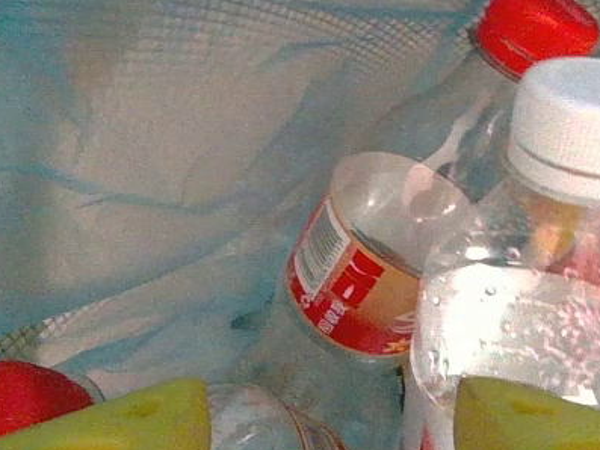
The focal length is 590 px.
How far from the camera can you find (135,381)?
1.101 feet

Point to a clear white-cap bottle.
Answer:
(594, 136)

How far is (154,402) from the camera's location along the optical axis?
83mm

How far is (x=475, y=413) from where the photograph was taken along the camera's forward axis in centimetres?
8.3

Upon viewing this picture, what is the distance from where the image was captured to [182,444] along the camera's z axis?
0.080 m

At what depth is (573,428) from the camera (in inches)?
2.85

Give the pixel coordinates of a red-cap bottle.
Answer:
(535,24)
